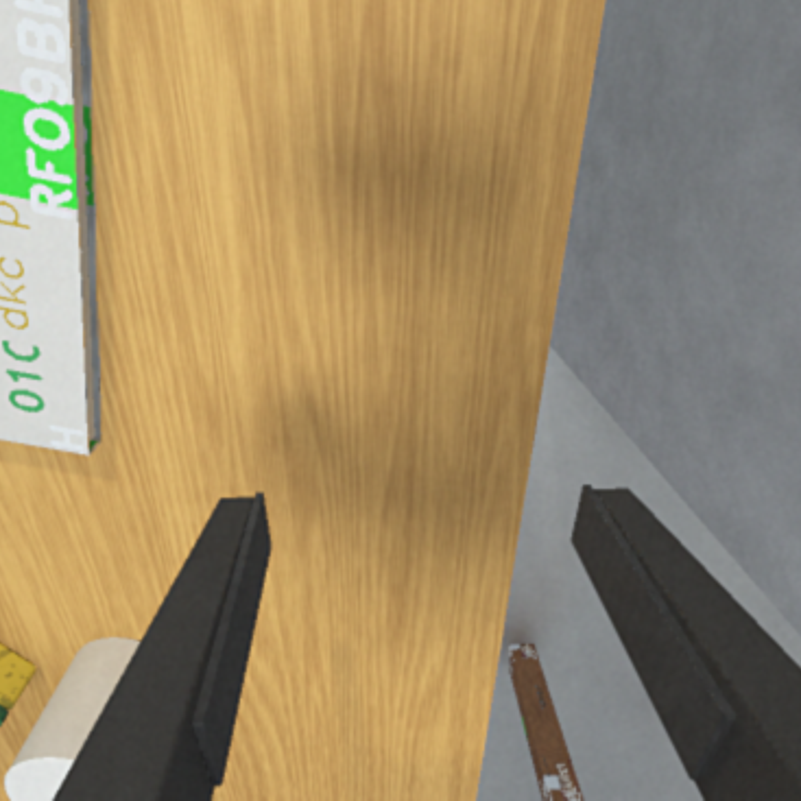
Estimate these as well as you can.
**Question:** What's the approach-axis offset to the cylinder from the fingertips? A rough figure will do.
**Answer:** 28 millimetres

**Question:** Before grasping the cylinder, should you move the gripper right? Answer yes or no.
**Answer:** No

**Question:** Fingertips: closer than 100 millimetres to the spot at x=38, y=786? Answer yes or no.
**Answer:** No

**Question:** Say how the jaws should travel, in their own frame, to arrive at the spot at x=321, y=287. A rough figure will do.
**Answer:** Left 24 millimetres, up 27 millimetres, forward 66 millimetres

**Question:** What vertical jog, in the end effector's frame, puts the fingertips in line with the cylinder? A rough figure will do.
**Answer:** Down 124 millimetres

